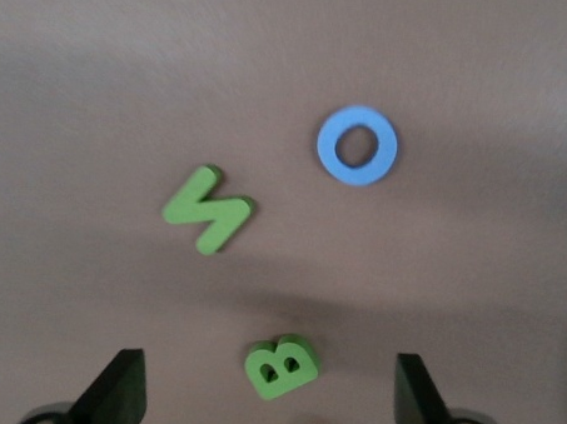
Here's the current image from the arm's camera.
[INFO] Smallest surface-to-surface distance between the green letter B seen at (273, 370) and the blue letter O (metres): 0.075
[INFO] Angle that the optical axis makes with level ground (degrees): 75
